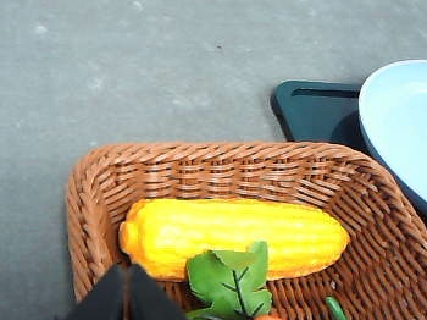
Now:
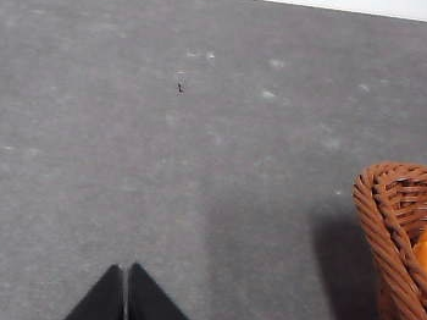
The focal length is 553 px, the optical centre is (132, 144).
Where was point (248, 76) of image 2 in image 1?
[22, 7]
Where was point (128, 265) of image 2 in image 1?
out of view
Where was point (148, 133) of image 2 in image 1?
out of view
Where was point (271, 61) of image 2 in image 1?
out of view
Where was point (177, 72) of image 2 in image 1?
out of view
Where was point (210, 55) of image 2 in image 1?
out of view
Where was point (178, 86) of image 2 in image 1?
out of view
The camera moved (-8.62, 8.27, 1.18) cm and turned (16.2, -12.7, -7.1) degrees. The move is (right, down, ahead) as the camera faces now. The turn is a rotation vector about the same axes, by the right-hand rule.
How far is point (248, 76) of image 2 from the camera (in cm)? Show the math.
Same point in image 1: (22, 7)
Lens distortion: small
With the camera's turn undone = (22, 7) rotated by (-16.2, 12.7, 7.1) degrees = (155, 163)
Disparity in x = 155 - 248 = -93 px
Pixels from centre = 155 - 132 = 23 px
Depth = (focal length * move right - pixels from centre * move ahead) / disparity = (553 * (-8.62) - 23 * 1.18) / (-93) = (-4766.86 - 27.14) / (-93) = -4794 / (-93) = 51.5 cm
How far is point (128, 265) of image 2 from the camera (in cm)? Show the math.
Same point in image 1: out of view, so can't triangulate
Depth by eye ~ 29.9 cm
